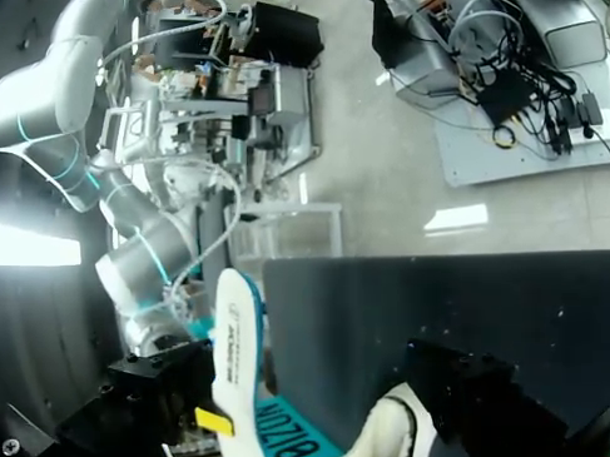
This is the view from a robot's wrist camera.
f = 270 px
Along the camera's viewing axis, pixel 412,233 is 115.8 centimeters out.
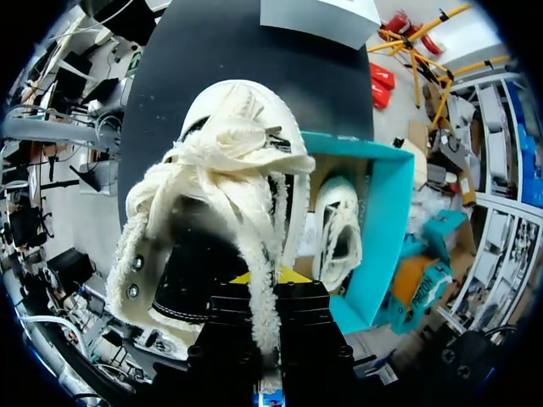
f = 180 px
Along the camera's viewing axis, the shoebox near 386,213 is 32.2 centimeters out.
